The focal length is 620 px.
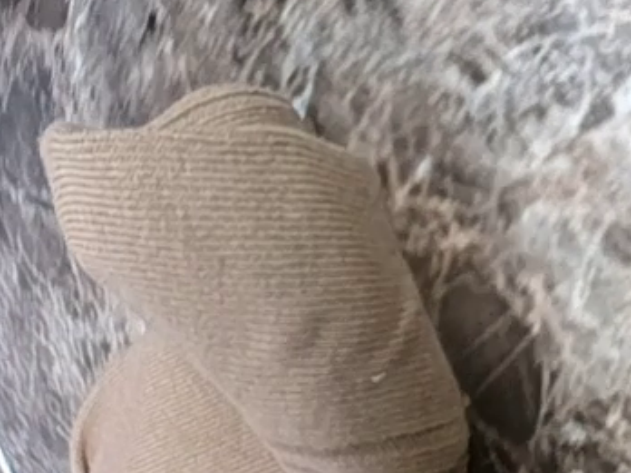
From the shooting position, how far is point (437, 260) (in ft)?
0.339

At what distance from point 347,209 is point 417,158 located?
0.026 meters

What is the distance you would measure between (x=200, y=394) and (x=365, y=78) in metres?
0.065

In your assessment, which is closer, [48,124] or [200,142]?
[200,142]

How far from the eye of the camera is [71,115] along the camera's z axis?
0.453 ft

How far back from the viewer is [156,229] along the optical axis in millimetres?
83

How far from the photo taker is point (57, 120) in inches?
5.53

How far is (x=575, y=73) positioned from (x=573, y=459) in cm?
6.5

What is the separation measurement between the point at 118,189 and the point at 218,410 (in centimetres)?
4.8

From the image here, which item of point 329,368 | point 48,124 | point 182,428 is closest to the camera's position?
point 329,368

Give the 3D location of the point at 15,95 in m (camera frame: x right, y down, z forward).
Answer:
(-0.079, -0.035, 0.148)

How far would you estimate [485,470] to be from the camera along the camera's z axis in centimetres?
10.3

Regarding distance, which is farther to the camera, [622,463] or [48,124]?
[48,124]

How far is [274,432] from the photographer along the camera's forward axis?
8.7 cm

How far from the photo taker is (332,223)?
0.082m

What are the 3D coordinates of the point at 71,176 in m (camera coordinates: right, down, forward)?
(-0.035, -0.008, 0.085)

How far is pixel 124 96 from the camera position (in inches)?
5.13

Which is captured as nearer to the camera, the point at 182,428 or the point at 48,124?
the point at 182,428

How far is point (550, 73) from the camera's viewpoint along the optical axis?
0.302ft

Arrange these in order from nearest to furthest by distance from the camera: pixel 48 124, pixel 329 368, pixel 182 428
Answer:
pixel 329 368
pixel 182 428
pixel 48 124

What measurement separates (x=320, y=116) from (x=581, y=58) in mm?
47

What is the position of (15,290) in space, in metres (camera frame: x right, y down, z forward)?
(-0.080, 0.016, 0.153)

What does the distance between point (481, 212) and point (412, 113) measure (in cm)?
2.1
